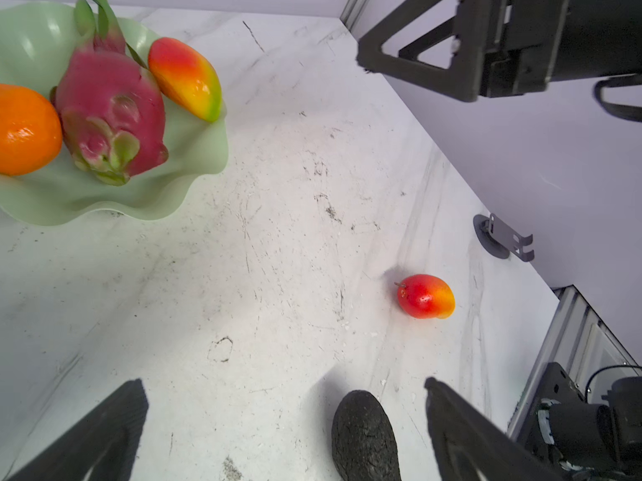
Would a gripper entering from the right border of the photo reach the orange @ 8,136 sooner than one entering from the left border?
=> no
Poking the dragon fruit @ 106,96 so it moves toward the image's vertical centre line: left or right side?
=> left
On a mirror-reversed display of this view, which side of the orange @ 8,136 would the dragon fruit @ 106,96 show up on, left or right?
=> left
